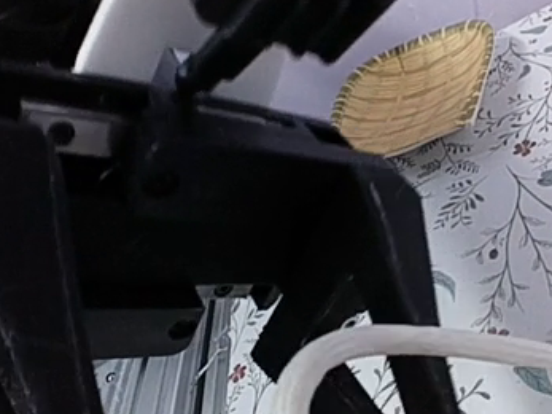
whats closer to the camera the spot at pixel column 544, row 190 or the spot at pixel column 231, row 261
spot at pixel column 231, row 261
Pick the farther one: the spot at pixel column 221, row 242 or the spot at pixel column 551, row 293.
spot at pixel column 551, row 293
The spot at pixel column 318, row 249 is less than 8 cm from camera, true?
no
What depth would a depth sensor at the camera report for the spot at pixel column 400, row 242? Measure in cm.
12.1
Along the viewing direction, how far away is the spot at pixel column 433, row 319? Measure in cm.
11.3
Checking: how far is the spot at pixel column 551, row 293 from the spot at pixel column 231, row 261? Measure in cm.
19.0
